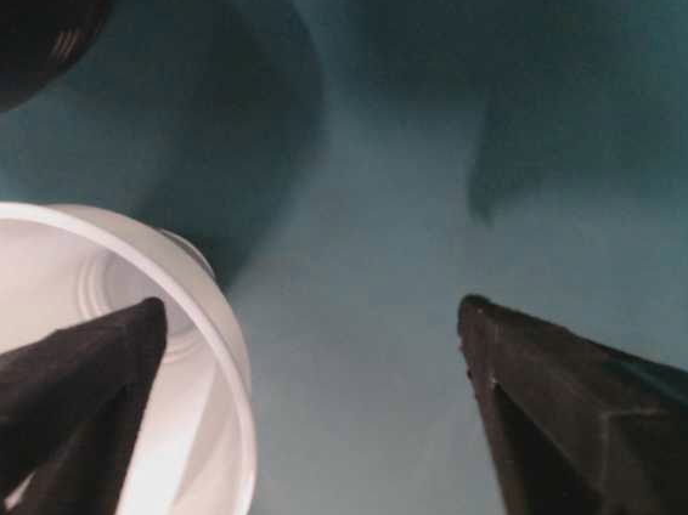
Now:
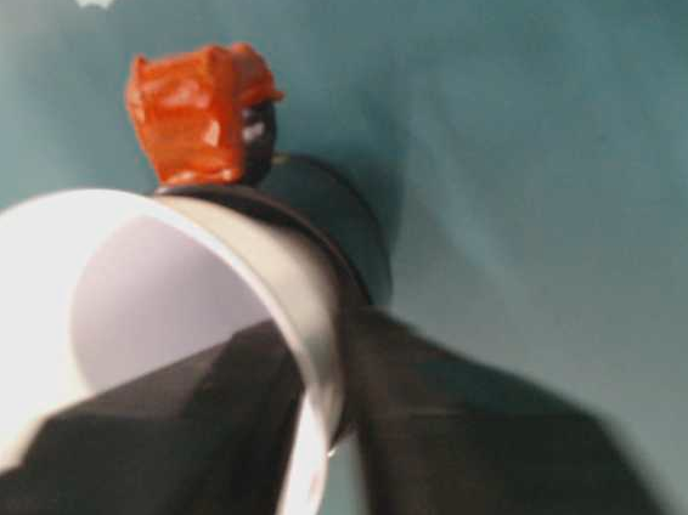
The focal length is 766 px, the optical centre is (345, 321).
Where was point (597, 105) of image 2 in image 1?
out of view
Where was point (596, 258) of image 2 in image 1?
out of view
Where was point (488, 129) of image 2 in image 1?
out of view
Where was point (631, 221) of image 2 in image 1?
out of view
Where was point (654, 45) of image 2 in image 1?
out of view
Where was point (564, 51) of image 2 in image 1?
out of view
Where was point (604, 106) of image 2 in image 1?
out of view
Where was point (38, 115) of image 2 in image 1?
out of view
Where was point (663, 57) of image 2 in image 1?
out of view
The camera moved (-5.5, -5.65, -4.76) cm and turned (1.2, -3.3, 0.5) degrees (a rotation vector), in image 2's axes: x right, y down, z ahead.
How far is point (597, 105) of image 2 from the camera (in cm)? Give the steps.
Same point in image 1: out of view, so can't triangulate
Estimated depth ≈ 20.7 cm
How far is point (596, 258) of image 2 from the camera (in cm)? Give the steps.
Same point in image 1: out of view, so can't triangulate
Estimated depth ≈ 22.1 cm
